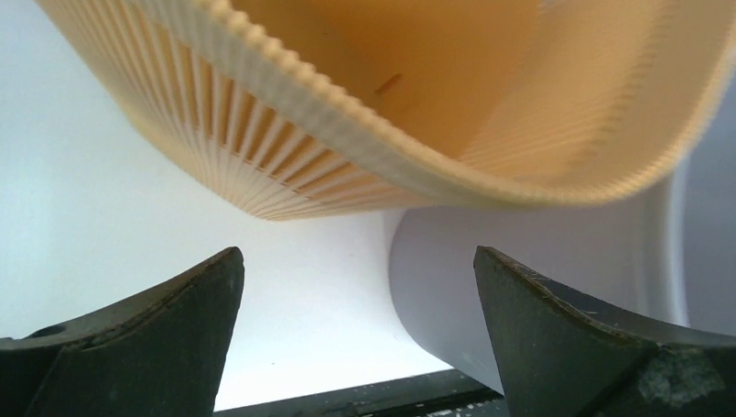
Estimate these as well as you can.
Operator: How far does the camera sit from point (8, 332)?
a) 19.4 inches b) 10.6 inches c) 35.6 inches
Robot: b
Operator: Can you tell how far point (631, 123) is from the camera?
a) 4.9 inches b) 9.8 inches
Robot: a
Operator: Point (8, 332) and point (393, 235): distance?
a) 12.3 inches b) 26.3 inches
Robot: a
Operator: How far apart are point (631, 123) and point (46, 56) in real space, point to point?
a) 15.0 inches b) 6.9 inches
Robot: a
